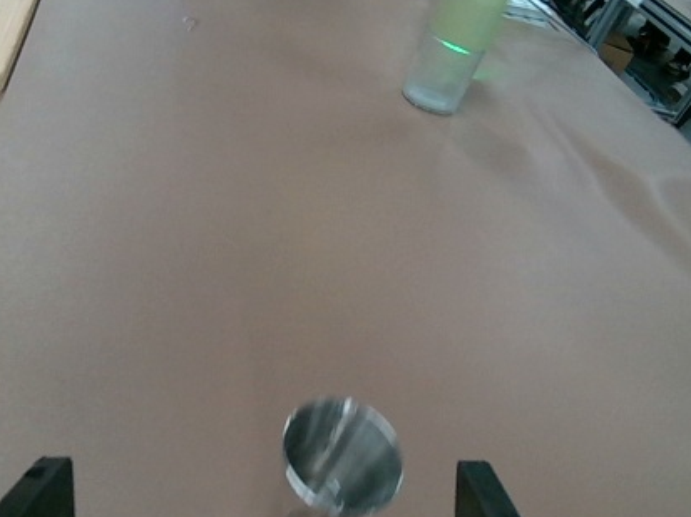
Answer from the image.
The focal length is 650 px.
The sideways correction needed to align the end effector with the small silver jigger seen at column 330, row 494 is 0.8 in right.
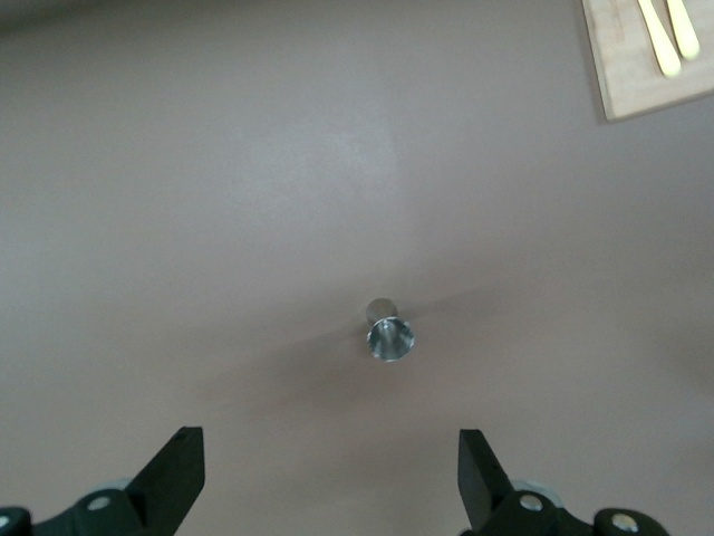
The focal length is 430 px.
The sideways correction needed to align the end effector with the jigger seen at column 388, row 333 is 1.6 in right.
